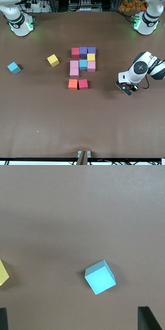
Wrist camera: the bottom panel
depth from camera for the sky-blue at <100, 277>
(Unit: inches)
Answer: about 23.0 inches
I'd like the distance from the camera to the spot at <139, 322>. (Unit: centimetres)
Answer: about 15.1 centimetres
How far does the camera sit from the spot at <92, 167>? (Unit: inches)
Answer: about 22.5 inches
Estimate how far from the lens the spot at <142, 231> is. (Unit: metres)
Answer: about 0.606 metres
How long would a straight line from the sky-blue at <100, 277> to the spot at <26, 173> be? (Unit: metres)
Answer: about 0.339 metres
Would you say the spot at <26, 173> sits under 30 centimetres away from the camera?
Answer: no
